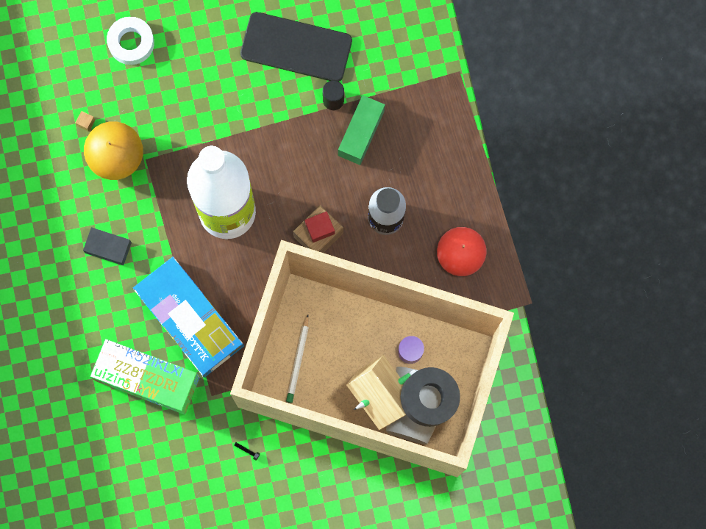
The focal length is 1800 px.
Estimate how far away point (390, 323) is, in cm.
236.9
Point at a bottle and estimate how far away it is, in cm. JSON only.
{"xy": [387, 211], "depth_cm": 228.4}
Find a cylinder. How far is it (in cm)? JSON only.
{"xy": [410, 350], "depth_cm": 233.2}
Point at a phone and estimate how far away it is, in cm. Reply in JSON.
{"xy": [296, 46], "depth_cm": 242.9}
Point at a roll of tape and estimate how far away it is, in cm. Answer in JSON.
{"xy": [445, 391], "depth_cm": 223.2}
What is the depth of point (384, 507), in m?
2.33
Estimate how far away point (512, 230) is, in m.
3.28
